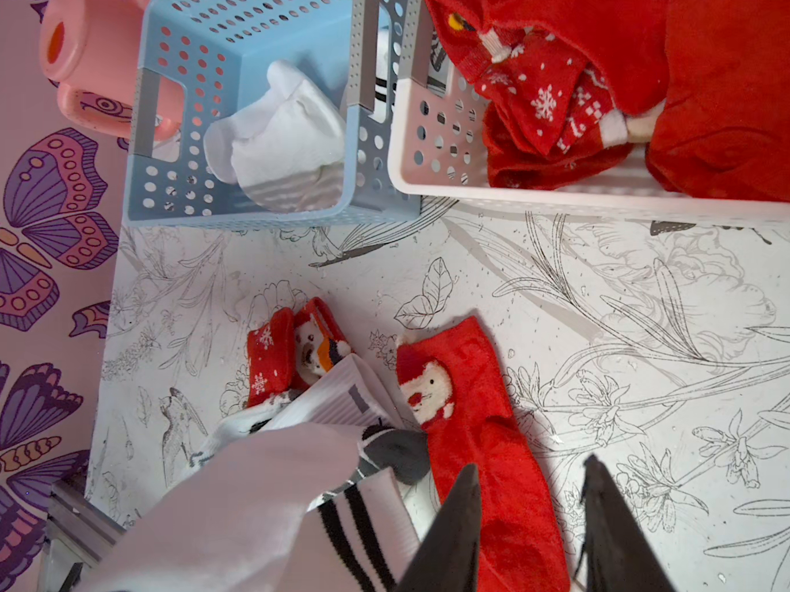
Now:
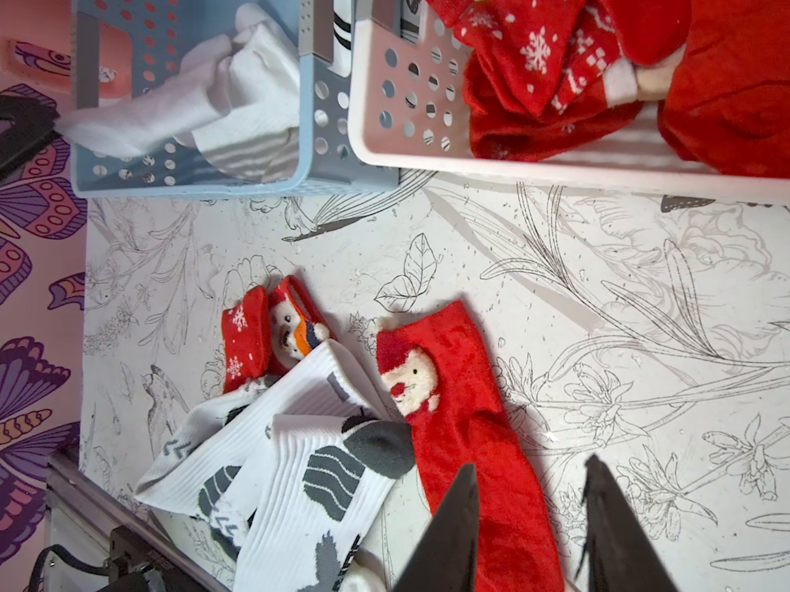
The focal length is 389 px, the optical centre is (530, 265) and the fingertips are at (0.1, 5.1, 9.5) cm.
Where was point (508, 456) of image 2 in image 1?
[517, 458]
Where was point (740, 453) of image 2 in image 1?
[725, 446]
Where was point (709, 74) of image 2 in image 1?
[684, 122]
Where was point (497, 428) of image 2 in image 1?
[507, 431]
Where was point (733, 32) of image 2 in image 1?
[701, 90]
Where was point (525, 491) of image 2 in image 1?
[533, 491]
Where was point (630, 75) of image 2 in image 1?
[621, 122]
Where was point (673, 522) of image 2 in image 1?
[669, 514]
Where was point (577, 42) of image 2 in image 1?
[578, 96]
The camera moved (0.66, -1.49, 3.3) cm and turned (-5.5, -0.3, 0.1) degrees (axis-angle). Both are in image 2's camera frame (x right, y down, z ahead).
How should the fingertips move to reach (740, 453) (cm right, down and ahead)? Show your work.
Same point in image 1: (725, 446)
Lens distortion: small
With the camera's turn undone = (725, 446) rotated by (5.5, 0.3, -0.1) degrees = (720, 402)
Shift in y = 402 - 453 = -51 px
Pixels from centre = 402 - 265 = 137 px
Depth = (focal length * move down - pixels from centre * move ahead) / shift = (389 * (-1.49) - 137 * 3.3) / (-51) = (-579.61 - 452.1) / (-51) = -1031.71 / (-51) = 20.2 cm
Right of the camera ≈ 10.9 cm
Down from the camera ≈ 9.1 cm
Offset = (right, down, depth) - fingertips = (10.9, 9.1, 20.2) - (0.1, 5.1, 9.5) = (10.8, 4.0, 10.7) cm
Between the fingers? no
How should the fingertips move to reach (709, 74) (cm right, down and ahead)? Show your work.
Same point in image 1: (684, 122)
Lens distortion: small, but non-square pixels can throw off triangulation
Depth ≈ 16.1 cm
Right of the camera ≈ 7.4 cm
Down from the camera ≈ -7.4 cm
Offset = (right, down, depth) - fingertips = (7.4, -7.4, 16.1) - (0.1, 5.1, 9.5) = (7.3, -12.5, 6.6) cm
Between the fingers? no
